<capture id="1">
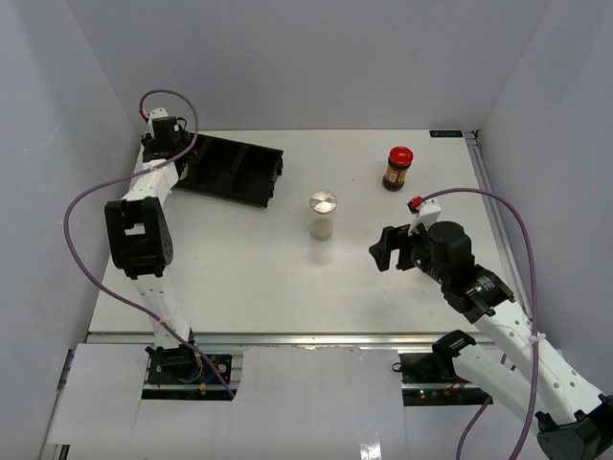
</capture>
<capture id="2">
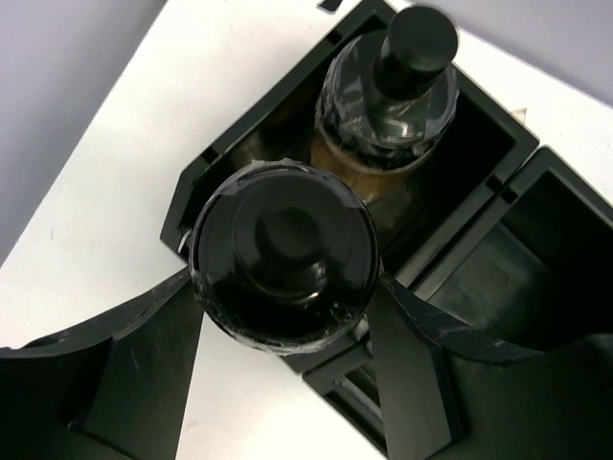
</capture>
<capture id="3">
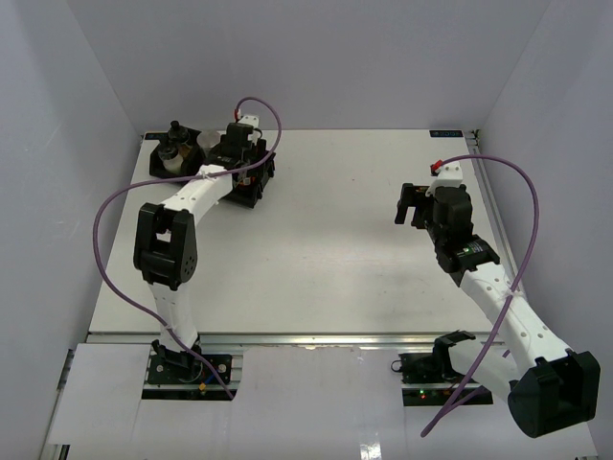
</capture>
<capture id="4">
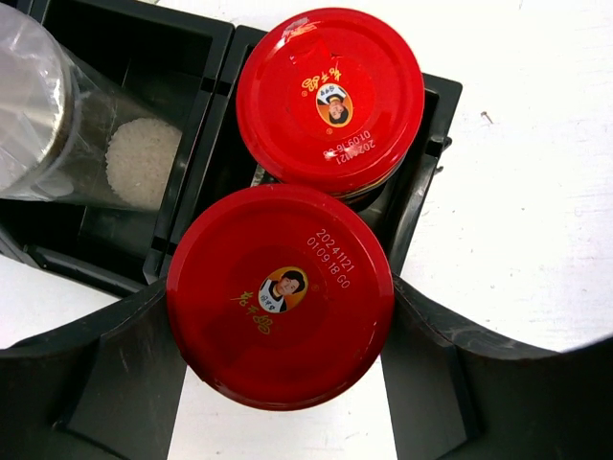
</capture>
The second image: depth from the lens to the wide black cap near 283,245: 10.9 centimeters
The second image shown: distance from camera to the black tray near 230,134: 19.0 centimeters
